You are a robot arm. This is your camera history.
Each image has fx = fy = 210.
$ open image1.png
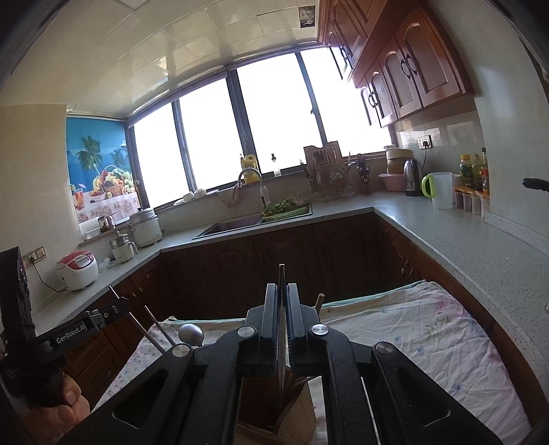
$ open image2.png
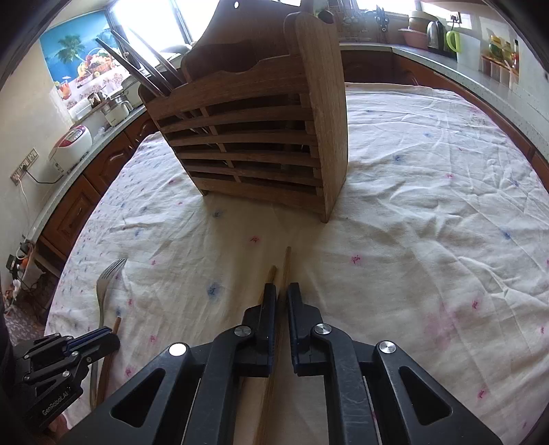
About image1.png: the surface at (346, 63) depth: 1.06 m
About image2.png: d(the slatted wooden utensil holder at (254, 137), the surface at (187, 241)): 0.11 m
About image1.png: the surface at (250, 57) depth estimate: 1.46 m
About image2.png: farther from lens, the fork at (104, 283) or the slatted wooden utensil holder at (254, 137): The fork
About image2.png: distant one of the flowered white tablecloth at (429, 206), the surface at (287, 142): The flowered white tablecloth at (429, 206)
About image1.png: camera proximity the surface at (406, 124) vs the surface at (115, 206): The surface at (406, 124)
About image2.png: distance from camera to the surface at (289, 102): 0.09 m
